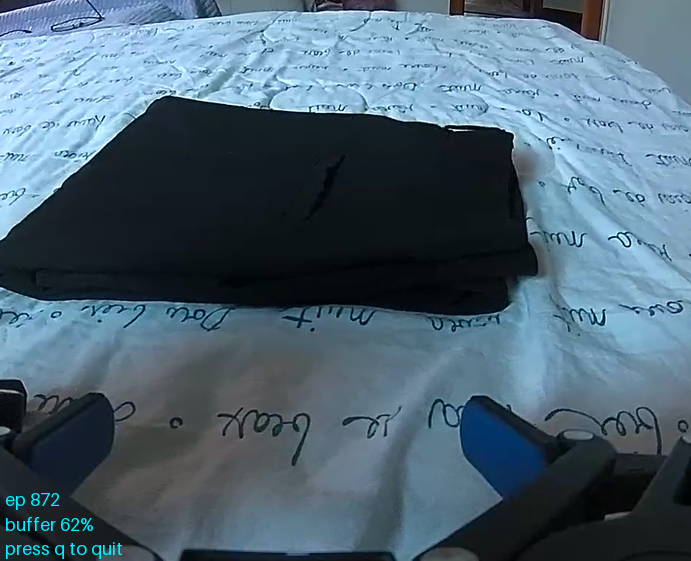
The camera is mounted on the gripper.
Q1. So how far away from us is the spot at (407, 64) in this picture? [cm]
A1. Maybe 55.9 centimetres.

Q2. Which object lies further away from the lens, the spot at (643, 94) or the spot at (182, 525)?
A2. The spot at (643, 94) lies farther out.

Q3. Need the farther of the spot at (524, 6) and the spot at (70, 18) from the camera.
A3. The spot at (524, 6) is the farther one.

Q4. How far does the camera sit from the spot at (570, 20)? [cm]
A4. Around 337.3 centimetres.

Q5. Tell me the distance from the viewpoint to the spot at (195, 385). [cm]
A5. Looks like 20.2 centimetres.

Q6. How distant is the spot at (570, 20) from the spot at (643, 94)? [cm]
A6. Estimated: 357.4 centimetres.

